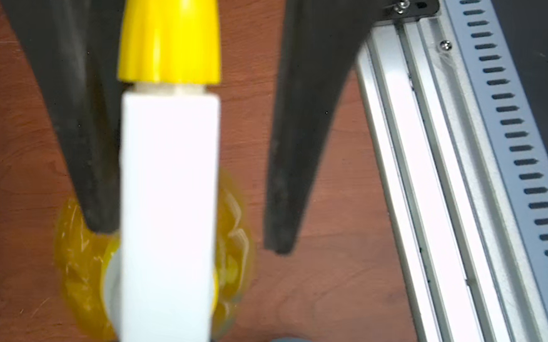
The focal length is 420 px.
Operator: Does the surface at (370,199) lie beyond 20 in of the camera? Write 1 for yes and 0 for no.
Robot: 0
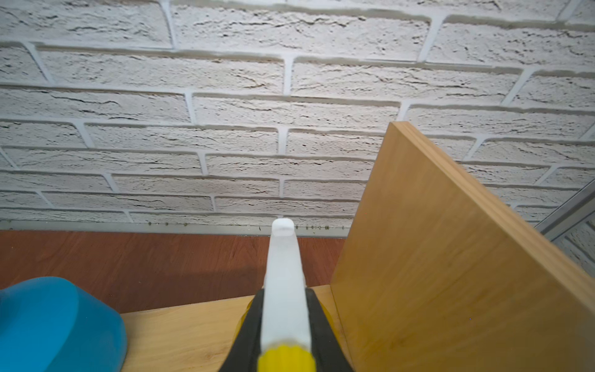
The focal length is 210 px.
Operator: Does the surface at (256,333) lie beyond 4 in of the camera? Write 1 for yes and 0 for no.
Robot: 0
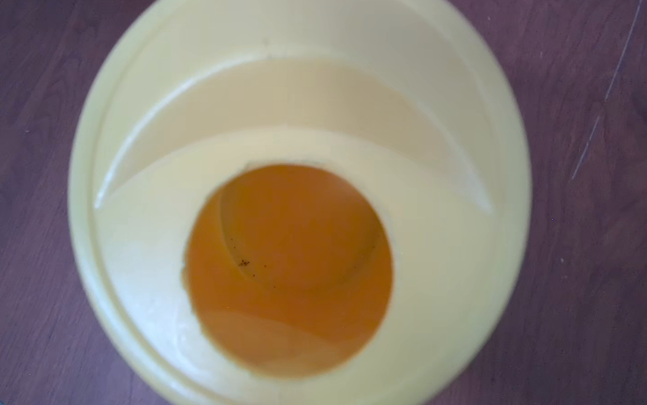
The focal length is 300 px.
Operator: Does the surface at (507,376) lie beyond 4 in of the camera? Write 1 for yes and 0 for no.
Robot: 1
